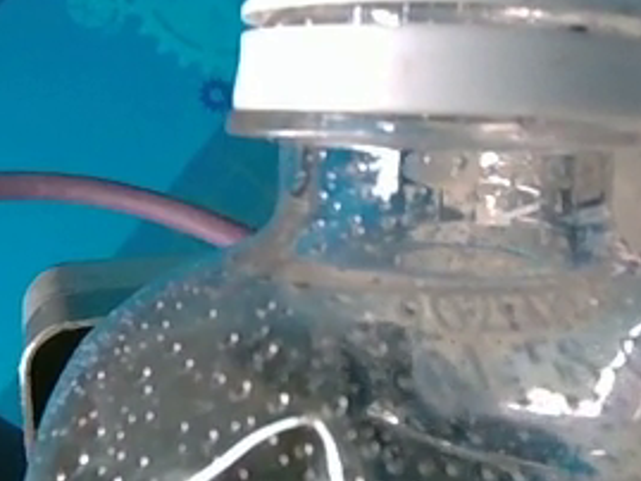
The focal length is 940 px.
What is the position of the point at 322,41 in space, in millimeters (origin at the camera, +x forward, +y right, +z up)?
(76, 0, 16)

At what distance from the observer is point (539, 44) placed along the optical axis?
7.2 cm

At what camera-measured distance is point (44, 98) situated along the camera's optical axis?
75.1cm

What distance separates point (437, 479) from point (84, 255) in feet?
2.275

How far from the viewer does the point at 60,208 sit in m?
0.732

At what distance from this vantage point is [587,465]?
68 millimetres

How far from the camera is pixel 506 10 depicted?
0.072 meters

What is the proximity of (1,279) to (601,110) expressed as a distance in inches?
27.23

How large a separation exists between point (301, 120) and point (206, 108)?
2.365ft

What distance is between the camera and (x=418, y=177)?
0.075 metres

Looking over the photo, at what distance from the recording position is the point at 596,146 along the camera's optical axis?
0.245 ft

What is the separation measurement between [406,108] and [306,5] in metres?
0.013

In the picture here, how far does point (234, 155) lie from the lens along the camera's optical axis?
78.8cm

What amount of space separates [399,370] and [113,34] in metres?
0.744

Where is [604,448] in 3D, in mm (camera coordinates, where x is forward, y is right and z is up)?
(69, 21, -16)

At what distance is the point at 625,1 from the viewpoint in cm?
7.3

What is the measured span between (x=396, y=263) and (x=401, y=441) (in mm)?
15

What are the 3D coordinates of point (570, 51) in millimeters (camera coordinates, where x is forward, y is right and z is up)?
(73, 20, 15)
